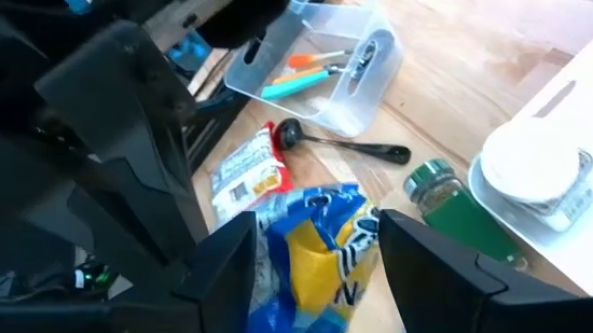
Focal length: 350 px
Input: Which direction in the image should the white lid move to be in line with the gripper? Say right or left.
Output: left
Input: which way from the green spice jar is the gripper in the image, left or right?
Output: left
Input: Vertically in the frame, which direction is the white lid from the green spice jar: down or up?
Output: up
